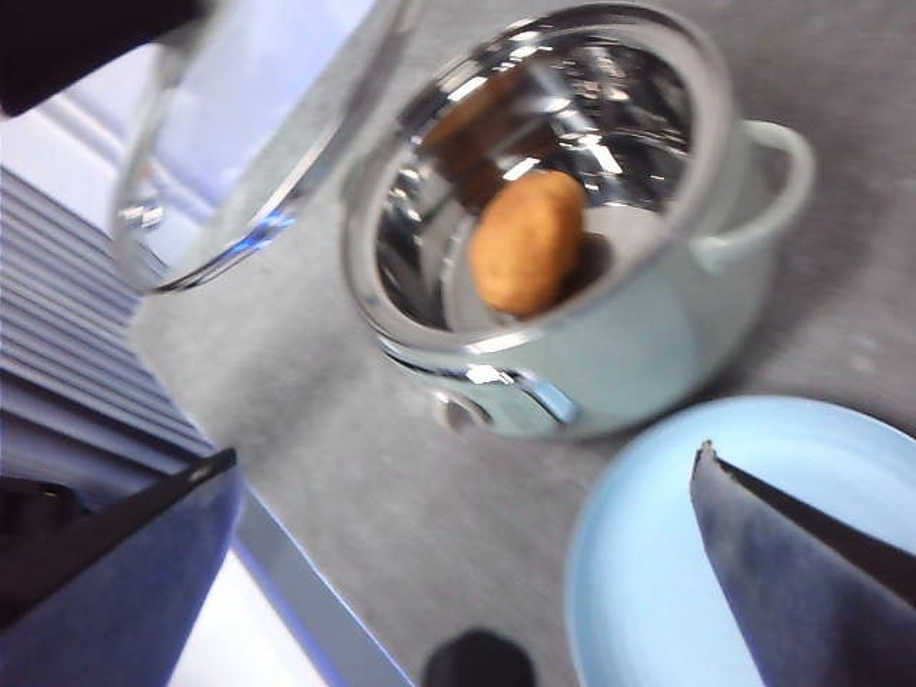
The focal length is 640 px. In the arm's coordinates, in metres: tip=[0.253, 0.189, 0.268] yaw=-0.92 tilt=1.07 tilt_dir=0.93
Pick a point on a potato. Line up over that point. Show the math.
Potato: at (528, 241)
Where the gripper would land: (697, 673)
Offset right in the image ~ -0.035 m
Offset up in the image ~ 0.214 m
Image right, in the arm's axes = (cos(yaw), sin(yaw)) = (cos(-0.92), sin(-0.92)) = (0.606, -0.796)
Image up, in the arm's axes = (-sin(yaw), cos(yaw)) = (0.796, 0.606)
Move = offset right * image right + offset up * image up = -0.035 * (0.606, -0.796) + 0.214 * (0.796, 0.606) = (0.149, 0.158) m
New position = tip + move = (0.253, 0.189) + (0.149, 0.158) = (0.402, 0.347) m
Length of the move = sqrt(0.149**2 + 0.158**2) = 0.217 m
Lined up before moving (within 0.02 m)? 0.217 >= 0.02, so no
